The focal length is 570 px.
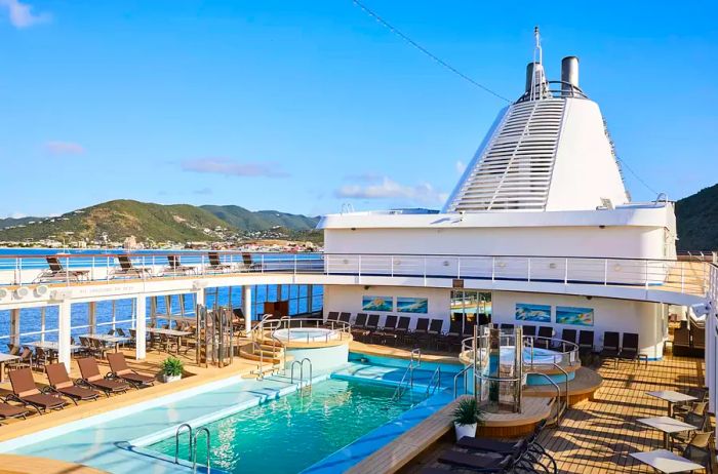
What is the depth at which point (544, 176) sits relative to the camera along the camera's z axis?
1841 centimetres

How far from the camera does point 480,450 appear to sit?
7.18 metres

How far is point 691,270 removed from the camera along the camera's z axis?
2067cm

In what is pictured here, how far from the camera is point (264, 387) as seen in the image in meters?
12.4

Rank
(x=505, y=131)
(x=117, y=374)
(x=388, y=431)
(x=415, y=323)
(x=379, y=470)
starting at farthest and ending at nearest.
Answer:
(x=505, y=131) → (x=415, y=323) → (x=117, y=374) → (x=388, y=431) → (x=379, y=470)

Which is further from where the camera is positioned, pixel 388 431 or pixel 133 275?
pixel 133 275

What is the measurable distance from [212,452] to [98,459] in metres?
1.64

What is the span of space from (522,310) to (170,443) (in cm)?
1049

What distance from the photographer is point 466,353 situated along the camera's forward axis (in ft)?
38.3

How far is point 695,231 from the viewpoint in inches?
2997

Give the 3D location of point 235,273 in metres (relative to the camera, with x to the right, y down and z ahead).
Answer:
(-4.08, 1.20, 18.75)

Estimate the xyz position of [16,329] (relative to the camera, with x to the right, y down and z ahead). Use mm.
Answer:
(-8171, 2217, 13555)

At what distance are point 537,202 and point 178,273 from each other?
11.1 meters

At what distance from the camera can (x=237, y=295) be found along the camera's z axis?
7475 cm

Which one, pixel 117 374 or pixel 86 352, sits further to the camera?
pixel 86 352

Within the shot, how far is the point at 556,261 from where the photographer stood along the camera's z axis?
15734 mm

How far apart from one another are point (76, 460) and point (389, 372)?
7.57m

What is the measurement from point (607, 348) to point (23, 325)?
1553 inches

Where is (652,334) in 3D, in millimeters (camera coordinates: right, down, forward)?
(7561, 2520, 14602)

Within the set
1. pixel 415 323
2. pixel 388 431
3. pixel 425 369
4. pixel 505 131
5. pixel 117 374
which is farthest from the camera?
pixel 505 131

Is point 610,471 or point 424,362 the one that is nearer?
point 610,471

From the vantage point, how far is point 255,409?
11.1m

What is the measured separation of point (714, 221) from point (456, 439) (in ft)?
271
